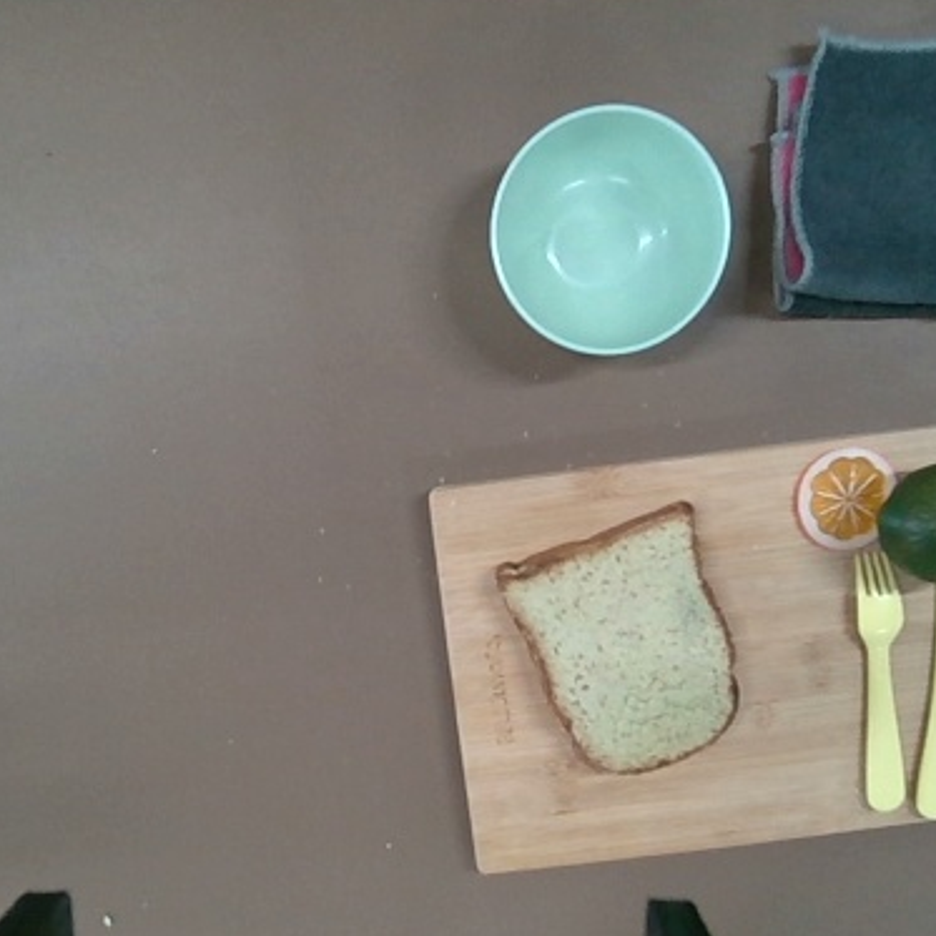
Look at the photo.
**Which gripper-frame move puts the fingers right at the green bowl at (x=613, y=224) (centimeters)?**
right 11.1 cm / up 20.2 cm / forward 38.1 cm

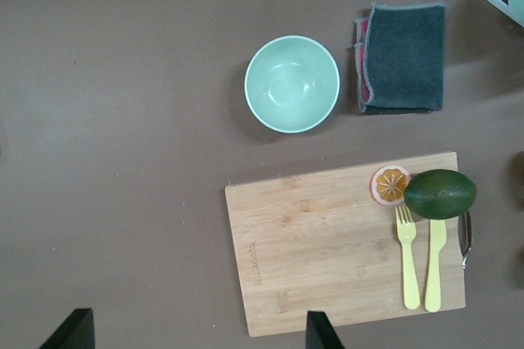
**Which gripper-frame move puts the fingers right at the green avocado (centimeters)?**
right 27.9 cm / up 1.9 cm / forward 29.2 cm

